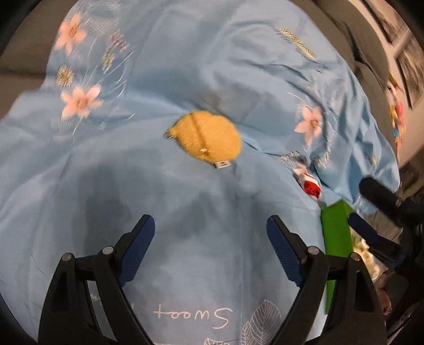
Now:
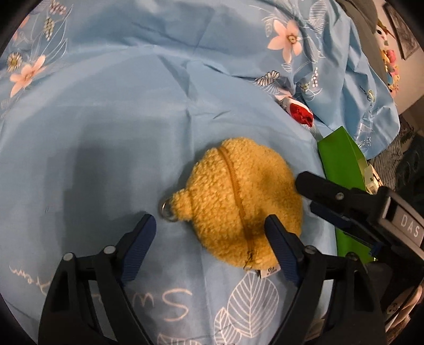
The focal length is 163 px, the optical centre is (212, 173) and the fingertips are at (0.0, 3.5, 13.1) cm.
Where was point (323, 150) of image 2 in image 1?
[325, 217]
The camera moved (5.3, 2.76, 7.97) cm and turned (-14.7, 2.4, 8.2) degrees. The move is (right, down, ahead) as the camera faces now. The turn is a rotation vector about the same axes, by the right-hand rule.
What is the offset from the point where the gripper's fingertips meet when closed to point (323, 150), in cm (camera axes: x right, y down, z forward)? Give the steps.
Match in image 1: (325, 217)
Lens distortion: too large to triangulate
Depth by eye ~ 26.1 cm
Right of the camera ~ 21.8 cm
Down from the camera ~ -4.4 cm
From the fingertips = (right, down, depth) - fingertips = (21.8, -4.4, 26.1) - (0.0, 3.5, 13.1) = (21.8, -7.9, 13.0) cm
Between the fingers? no
